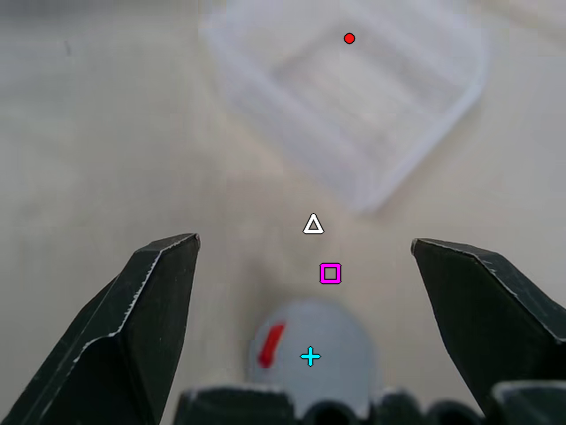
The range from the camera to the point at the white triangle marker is 16 centimetres.
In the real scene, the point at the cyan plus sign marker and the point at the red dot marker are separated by 19 centimetres, point to point.
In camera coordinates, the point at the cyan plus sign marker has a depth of 13 centimetres.
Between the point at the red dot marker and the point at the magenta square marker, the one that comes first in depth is the point at the magenta square marker.
